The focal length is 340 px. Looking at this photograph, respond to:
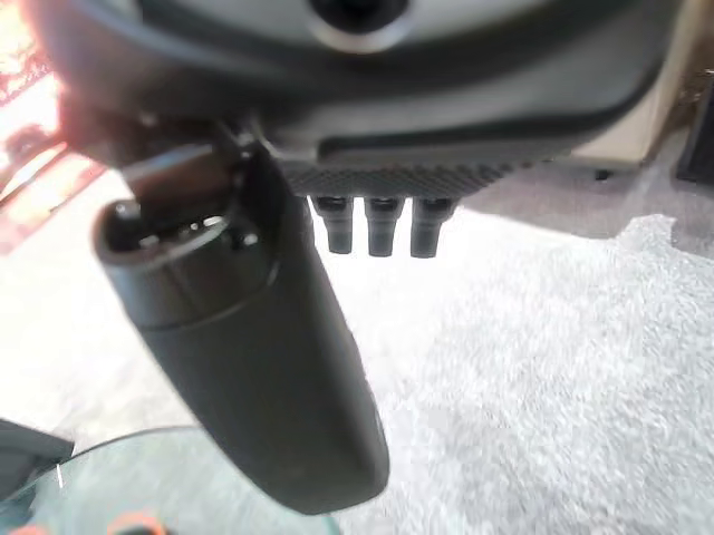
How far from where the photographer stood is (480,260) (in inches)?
26.12

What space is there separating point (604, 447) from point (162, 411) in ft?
2.823

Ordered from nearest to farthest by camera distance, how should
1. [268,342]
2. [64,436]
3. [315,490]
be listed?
[268,342], [315,490], [64,436]

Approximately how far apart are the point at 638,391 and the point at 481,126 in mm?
542

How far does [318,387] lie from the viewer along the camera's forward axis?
7.4 centimetres

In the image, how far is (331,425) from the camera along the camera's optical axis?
3.11 inches

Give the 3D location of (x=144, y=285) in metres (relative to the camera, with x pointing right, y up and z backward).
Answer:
(-0.036, -0.001, -0.058)

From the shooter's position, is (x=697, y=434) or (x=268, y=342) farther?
(x=697, y=434)

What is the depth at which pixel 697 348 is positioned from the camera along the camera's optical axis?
1.423 feet

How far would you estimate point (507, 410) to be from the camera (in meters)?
0.487

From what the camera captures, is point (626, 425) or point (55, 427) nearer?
point (626, 425)

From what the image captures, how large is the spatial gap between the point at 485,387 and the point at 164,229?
1.781 feet

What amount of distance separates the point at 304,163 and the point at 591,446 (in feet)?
1.733

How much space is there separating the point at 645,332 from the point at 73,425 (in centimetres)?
127.5

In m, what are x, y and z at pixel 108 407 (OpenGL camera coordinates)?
(-0.647, -0.340, -0.880)

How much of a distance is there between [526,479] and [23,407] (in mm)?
1389

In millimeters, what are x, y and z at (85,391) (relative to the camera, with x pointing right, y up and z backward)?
(-769, -325, -955)

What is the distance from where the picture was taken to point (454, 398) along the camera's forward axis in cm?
52.8

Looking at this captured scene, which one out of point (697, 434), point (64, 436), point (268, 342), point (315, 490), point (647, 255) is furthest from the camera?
point (64, 436)

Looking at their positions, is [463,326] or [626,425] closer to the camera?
[626,425]

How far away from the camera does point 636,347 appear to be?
0.466 metres

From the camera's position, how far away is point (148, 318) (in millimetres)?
61

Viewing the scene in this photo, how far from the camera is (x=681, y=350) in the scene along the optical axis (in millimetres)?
441
